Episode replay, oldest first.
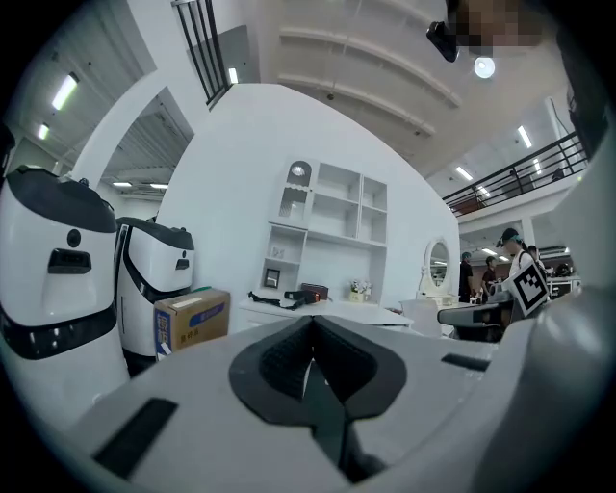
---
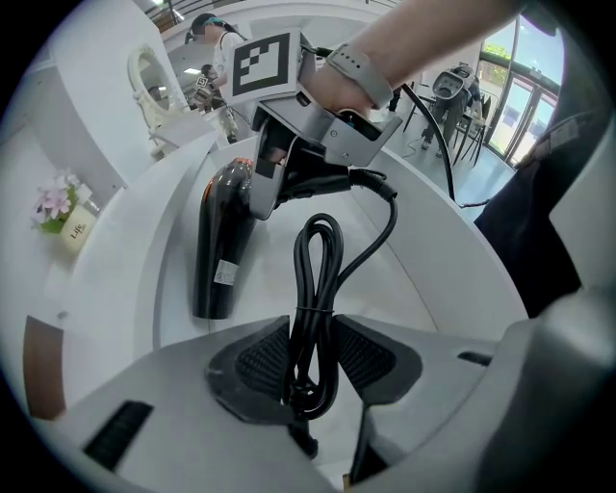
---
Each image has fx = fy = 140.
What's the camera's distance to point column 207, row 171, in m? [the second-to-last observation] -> Close to 1.28 m.
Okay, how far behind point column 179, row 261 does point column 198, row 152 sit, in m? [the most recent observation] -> 0.05 m.
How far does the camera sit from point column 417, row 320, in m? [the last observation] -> Approximately 0.15 m.
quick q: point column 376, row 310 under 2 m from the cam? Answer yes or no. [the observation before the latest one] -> yes
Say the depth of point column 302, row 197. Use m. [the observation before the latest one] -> It's 1.11 m away.
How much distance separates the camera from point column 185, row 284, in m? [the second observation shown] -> It's about 0.15 m away.
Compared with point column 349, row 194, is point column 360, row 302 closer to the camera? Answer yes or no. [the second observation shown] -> yes
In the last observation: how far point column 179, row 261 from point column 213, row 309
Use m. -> It comes to 0.08 m.
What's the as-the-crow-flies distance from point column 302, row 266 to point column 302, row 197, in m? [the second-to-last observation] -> That's roughly 0.59 m.
